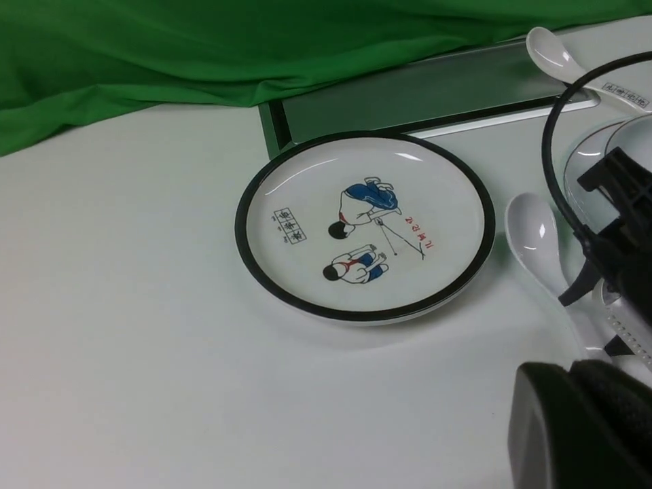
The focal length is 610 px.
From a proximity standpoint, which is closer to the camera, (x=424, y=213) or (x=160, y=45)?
(x=424, y=213)

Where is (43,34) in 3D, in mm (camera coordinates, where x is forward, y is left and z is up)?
(504, 231, 171)

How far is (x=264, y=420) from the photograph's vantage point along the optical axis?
36.3 cm

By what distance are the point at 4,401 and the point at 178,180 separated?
0.671 ft

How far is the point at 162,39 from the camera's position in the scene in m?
0.521

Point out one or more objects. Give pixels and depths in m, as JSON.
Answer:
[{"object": "plain spoon", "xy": [536, 227], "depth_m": 0.423}, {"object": "green tray", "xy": [431, 87], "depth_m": 0.542}, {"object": "printed spoon", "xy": [618, 87], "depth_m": 0.522}]

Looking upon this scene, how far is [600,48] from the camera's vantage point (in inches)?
22.30

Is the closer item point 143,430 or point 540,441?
point 540,441

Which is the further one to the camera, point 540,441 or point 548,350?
point 548,350

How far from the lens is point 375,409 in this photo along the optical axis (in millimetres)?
363

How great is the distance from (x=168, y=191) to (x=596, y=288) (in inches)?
12.62

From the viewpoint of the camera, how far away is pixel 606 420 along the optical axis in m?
0.095

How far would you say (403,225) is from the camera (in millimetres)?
441

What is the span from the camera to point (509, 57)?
22.18 inches

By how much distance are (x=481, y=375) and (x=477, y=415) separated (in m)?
0.027

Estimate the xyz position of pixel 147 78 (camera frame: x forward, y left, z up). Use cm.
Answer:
(54.3, 15.7, 14.6)

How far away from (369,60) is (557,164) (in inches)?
7.44

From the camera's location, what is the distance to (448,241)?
1.403ft
